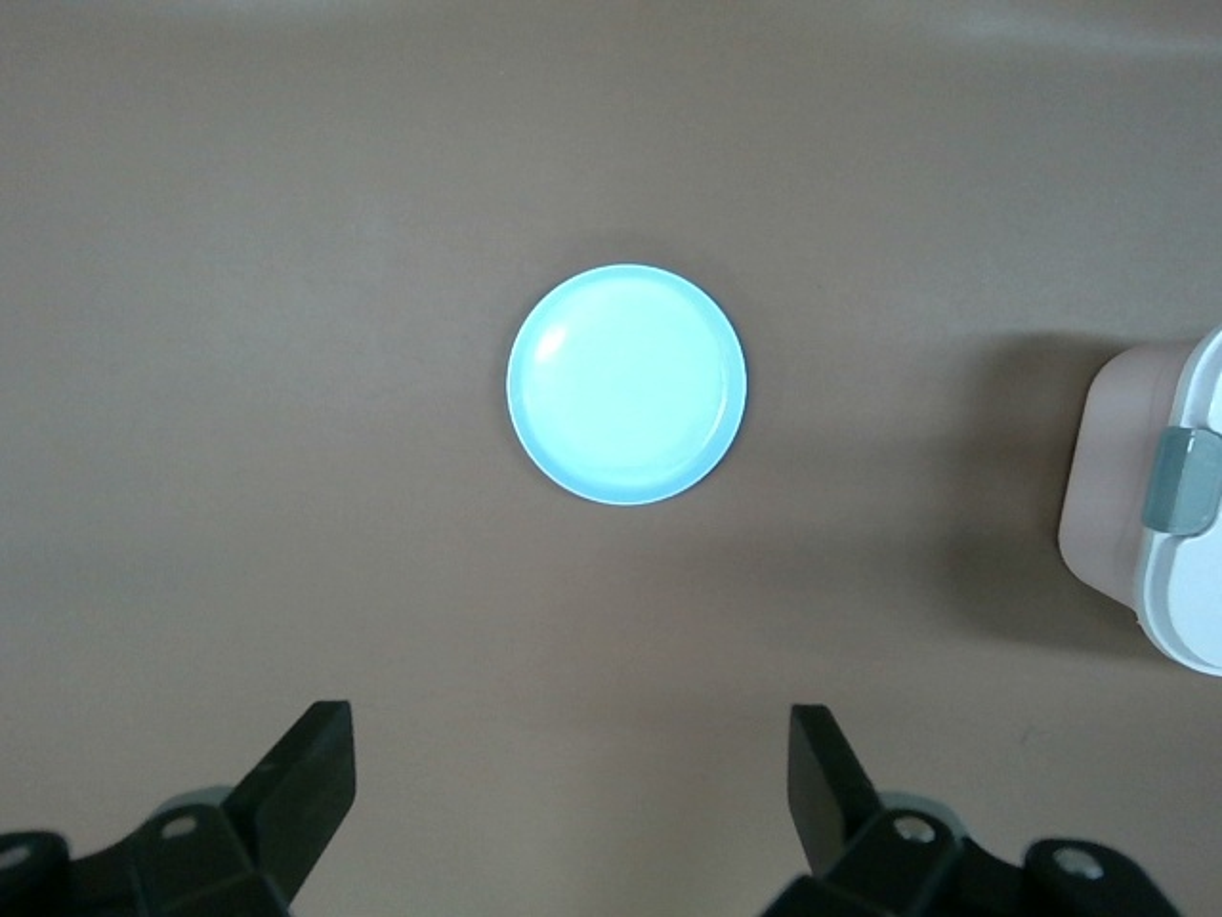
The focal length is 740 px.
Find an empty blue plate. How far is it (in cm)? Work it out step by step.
Pixel: (627, 384)
Edge pixels: (506, 384), (747, 384)
Apparent span = 747 - 506 = 241 px
True span ~ 18.8 cm
Distance from the camera = focal length * true span / apparent span = 740 * 18.8 / 241 = 57.7 cm
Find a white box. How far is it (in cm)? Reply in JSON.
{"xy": [1146, 516], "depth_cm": 45.8}
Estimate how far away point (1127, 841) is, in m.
0.641
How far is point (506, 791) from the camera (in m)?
0.633
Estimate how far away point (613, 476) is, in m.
0.595
